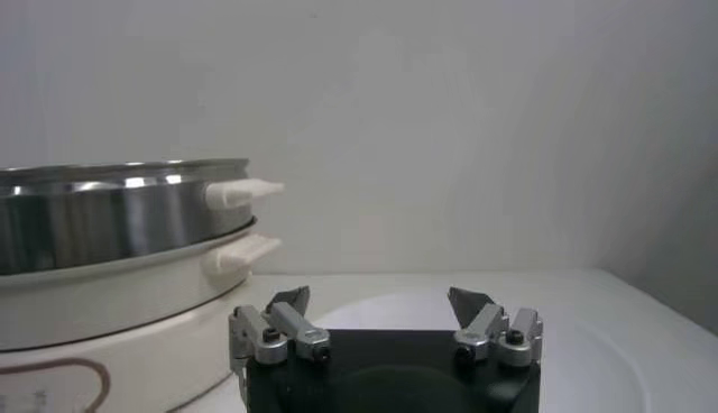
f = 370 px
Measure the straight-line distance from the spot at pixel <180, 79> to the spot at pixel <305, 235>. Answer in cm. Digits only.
37.5
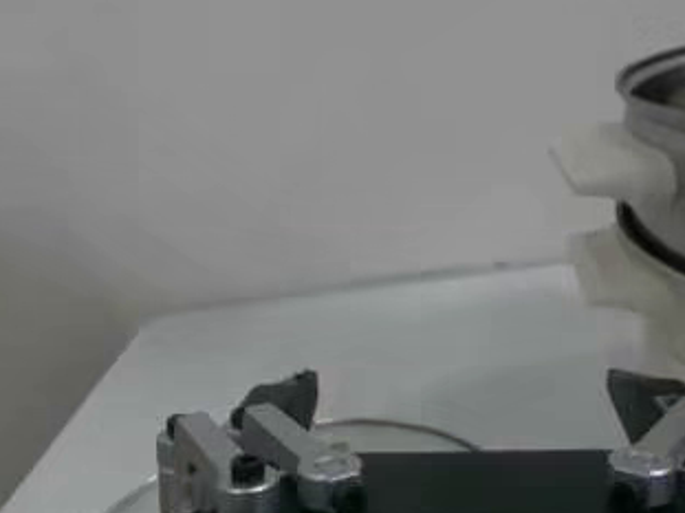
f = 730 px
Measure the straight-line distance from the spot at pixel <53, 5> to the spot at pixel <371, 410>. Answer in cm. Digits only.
44.5
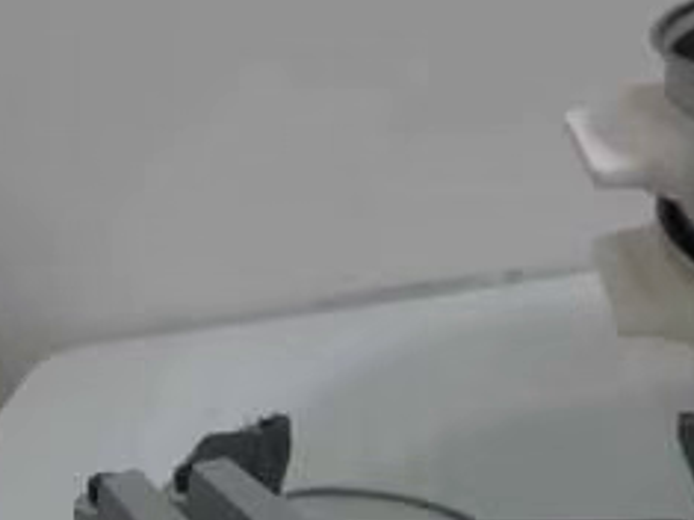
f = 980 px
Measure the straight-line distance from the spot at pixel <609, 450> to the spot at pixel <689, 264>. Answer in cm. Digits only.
18.0
